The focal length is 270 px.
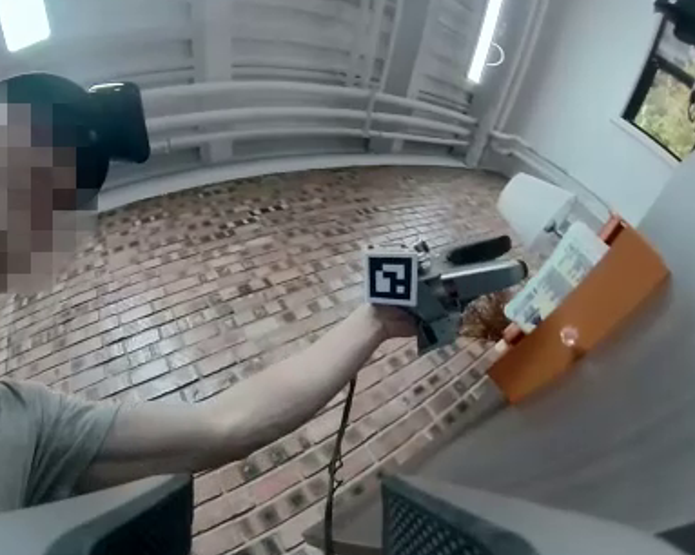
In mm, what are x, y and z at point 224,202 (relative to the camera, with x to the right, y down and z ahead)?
(-590, -397, 1290)

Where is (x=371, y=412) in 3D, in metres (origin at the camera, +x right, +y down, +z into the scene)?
(0.073, 0.343, 0.660)

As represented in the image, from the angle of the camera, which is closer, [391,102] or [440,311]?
[440,311]

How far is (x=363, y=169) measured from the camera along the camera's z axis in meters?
2.073

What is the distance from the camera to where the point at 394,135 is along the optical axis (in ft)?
7.656

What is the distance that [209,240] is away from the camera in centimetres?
103.3

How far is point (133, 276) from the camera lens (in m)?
0.791

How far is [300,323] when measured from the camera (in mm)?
819

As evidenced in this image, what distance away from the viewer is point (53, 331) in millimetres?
540

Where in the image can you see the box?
[588,312]

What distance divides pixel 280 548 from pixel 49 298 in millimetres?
1089

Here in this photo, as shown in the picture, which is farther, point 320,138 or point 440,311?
point 320,138

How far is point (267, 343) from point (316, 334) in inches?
6.00

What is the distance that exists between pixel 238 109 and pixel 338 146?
1.247 m

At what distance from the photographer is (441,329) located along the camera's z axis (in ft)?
1.165

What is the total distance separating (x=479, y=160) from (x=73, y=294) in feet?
12.480

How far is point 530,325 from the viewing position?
30.3cm

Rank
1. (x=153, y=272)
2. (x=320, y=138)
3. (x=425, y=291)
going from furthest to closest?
(x=320, y=138)
(x=153, y=272)
(x=425, y=291)
